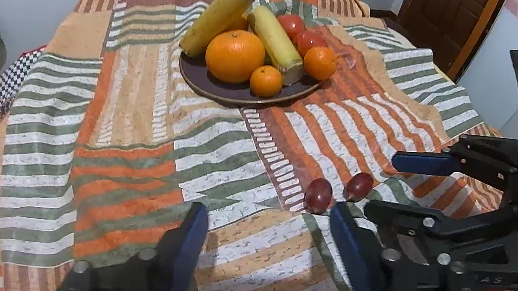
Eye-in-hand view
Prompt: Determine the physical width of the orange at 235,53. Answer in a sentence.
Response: I'd put it at 65 mm.

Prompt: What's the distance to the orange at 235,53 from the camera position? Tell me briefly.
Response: Estimated at 241 mm.

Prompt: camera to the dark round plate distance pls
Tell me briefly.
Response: 262 mm, roughly.

